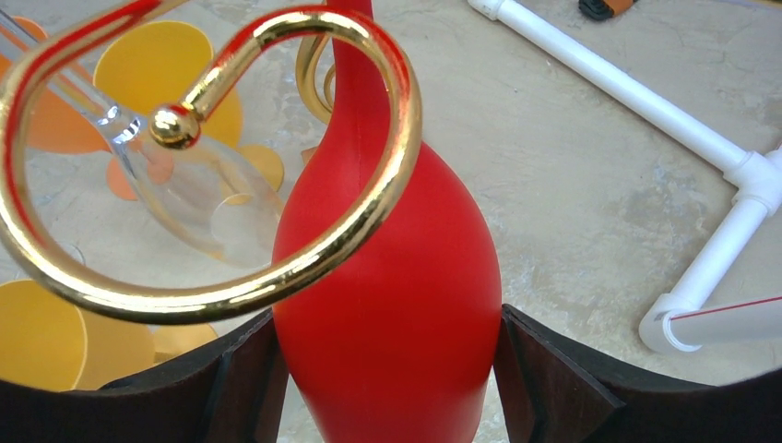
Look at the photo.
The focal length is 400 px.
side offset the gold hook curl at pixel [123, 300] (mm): left: 28
